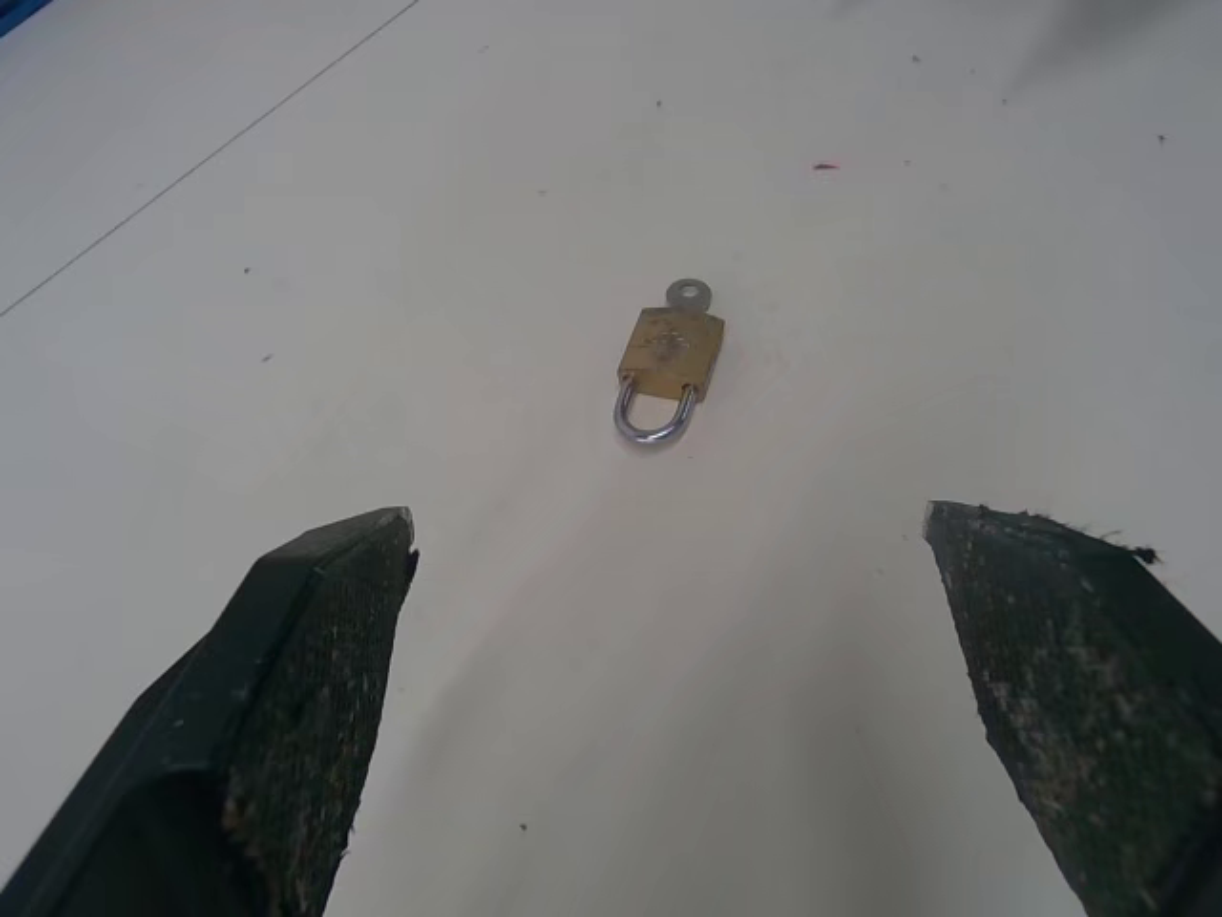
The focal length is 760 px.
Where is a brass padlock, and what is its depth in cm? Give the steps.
Location: (673, 352)
Edge pixels: (627, 348), (710, 375)
Size in the image = √((710 − 627)² + (375 − 348)²) = 87 px
Actual size ≈ 2.4 cm
Depth = focal length × actual size / size in the image = 760 × 2.4 / 87 = 21.0 cm
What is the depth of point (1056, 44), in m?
0.246
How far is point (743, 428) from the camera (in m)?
0.194
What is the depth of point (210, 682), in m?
0.061
